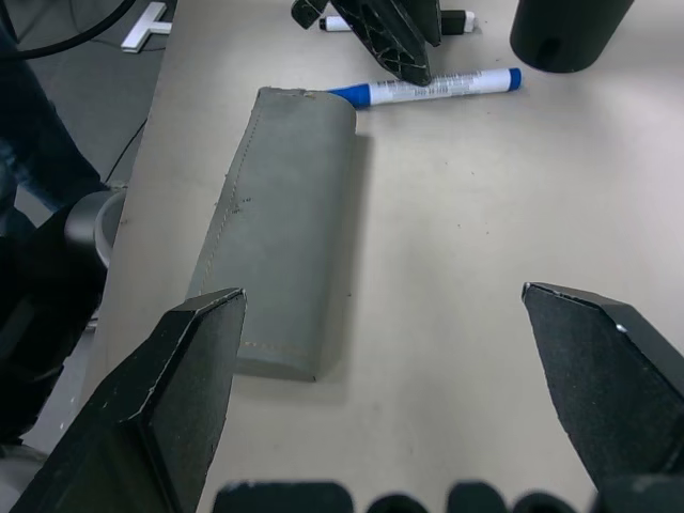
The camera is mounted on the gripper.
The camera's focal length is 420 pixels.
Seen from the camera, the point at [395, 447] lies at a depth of 0.170 meters.
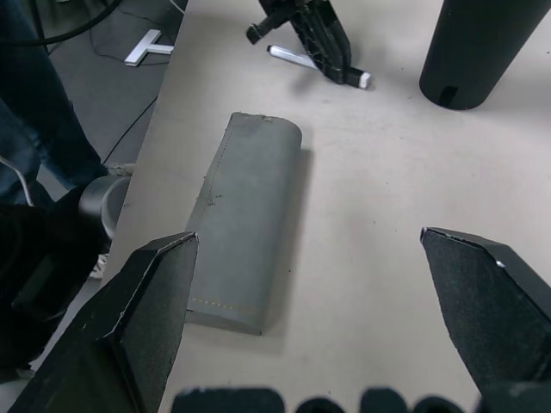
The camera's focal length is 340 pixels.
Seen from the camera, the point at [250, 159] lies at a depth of 0.242 meters.
